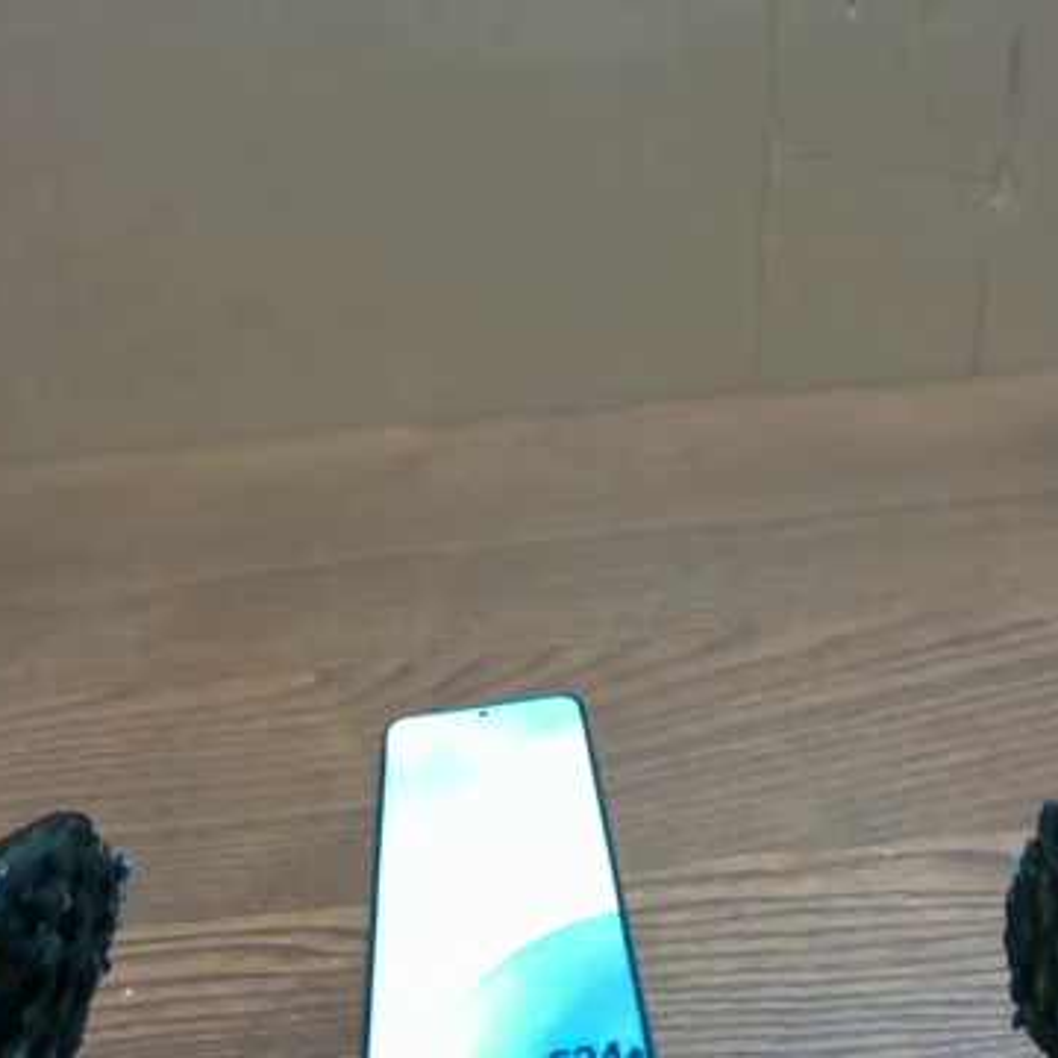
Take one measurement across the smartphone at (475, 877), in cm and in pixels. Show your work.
True size ≈ 7.4 cm
Endpoints: (377, 877), (615, 877)
Apparent size = 615 - 377 = 238 px
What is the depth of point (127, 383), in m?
0.60
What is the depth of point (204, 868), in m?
0.32
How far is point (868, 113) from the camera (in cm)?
55.8
